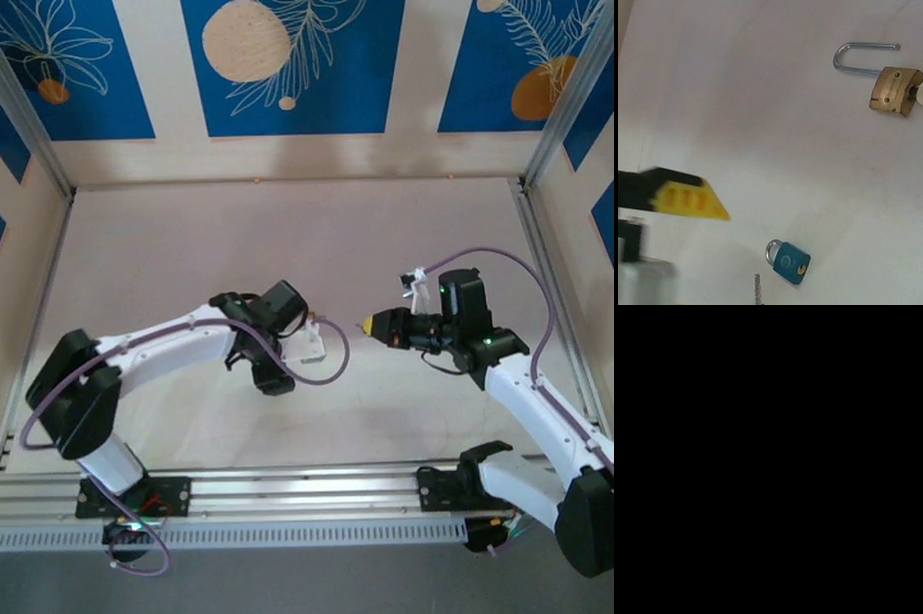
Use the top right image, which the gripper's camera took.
Straight-line distance, the small blue padlock at (787,261) to the brass padlock at (895,90): 14.2 cm.
To fit around the small blue padlock at (787,261), the fingers should spread 2.5 cm.
